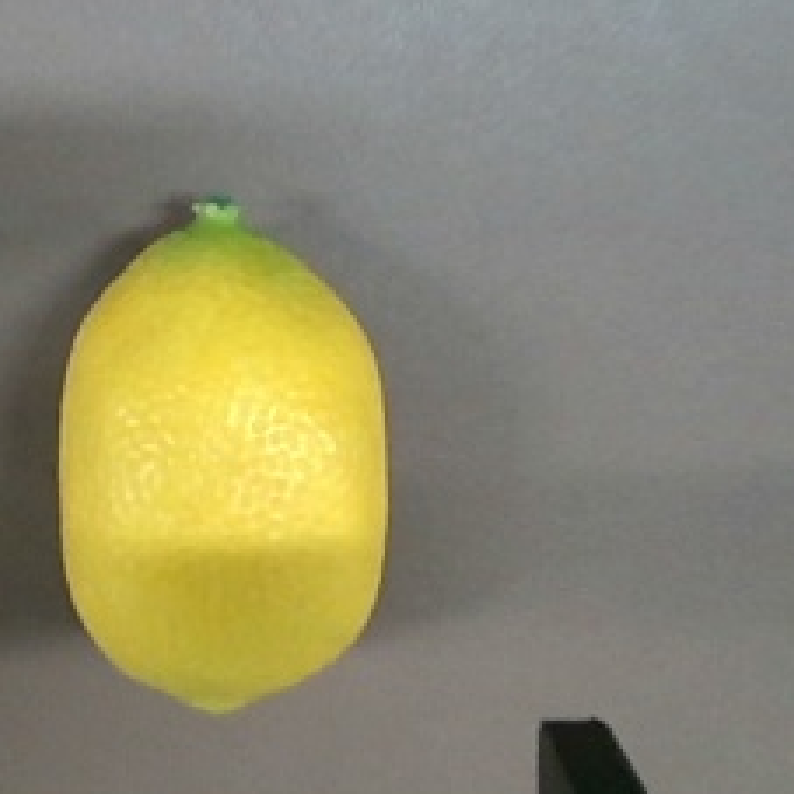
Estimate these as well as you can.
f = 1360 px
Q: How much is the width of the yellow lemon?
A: 5.5 cm
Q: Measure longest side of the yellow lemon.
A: 9.4 cm
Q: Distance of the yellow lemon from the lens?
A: 22.2 cm
